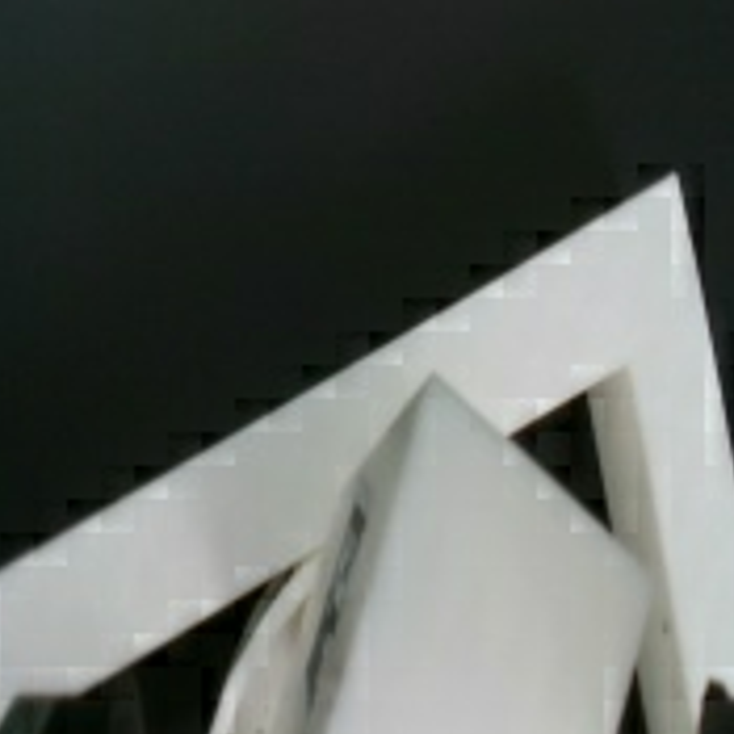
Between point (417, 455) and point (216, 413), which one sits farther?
point (216, 413)

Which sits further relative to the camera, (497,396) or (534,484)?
(497,396)

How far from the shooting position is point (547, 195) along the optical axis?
0.186m

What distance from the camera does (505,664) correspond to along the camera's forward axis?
0.087 metres

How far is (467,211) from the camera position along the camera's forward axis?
0.608ft

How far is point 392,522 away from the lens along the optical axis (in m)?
0.086

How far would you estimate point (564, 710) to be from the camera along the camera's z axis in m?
0.088

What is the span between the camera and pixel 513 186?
18.6 centimetres

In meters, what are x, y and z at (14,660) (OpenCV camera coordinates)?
(-0.077, 0.036, 0.147)

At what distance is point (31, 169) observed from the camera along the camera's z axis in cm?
17.9

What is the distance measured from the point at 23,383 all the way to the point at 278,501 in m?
0.078

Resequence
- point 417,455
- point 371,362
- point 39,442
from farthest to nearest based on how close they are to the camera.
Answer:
point 39,442, point 371,362, point 417,455

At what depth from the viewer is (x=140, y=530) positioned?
5.85 inches

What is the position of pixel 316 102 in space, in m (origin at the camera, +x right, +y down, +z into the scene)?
(-0.014, -0.041, 0.183)

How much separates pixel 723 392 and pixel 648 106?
0.166 feet

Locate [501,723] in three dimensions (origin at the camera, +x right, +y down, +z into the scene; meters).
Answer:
(0.018, 0.027, 0.087)

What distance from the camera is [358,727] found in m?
0.085

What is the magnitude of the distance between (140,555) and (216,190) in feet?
0.201

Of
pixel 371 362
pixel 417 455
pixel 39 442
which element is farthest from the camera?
pixel 39 442

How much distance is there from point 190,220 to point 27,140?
4.4 centimetres

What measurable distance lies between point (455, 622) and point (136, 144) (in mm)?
130

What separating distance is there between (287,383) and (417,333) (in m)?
0.044

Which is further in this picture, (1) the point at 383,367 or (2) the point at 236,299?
(2) the point at 236,299
